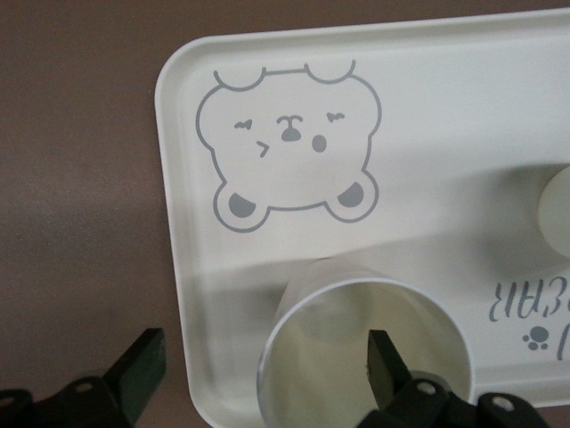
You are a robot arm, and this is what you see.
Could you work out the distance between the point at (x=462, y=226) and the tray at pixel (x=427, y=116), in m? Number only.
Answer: 0.067
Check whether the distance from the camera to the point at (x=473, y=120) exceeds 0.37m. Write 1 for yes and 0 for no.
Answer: 0
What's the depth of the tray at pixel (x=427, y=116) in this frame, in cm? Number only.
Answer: 19.5
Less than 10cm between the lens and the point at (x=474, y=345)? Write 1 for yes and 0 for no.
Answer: 0
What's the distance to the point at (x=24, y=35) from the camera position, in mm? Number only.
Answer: 189
